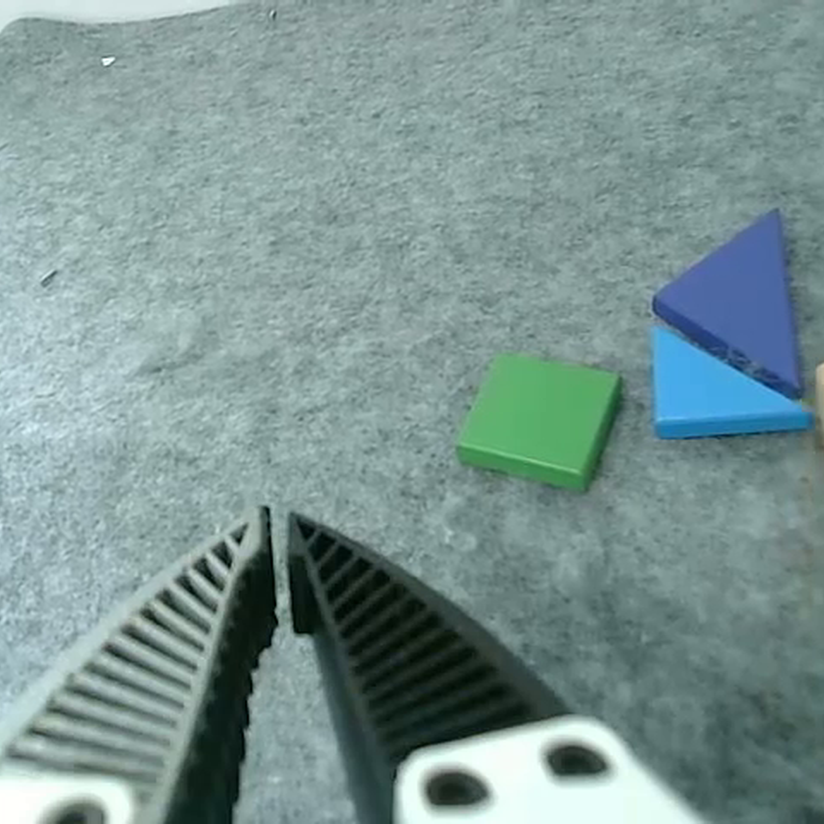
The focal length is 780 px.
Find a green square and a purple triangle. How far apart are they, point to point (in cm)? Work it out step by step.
Green square: at (541, 418), depth ≈ 20.5 cm
Purple triangle: at (742, 297), depth ≈ 21.5 cm
Difference across the image ≈ 6.6 cm
Depth difference = 21.5 − 20.5 = 1.0 cm
Total distance = √(difference across the image² + depth difference²) = √(6.6² + 1.0²) = 6.7 cm
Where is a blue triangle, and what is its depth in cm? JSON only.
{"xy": [718, 392], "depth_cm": 20.1}
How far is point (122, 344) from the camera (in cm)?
28.4
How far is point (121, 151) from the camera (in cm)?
35.9
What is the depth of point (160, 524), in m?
0.236
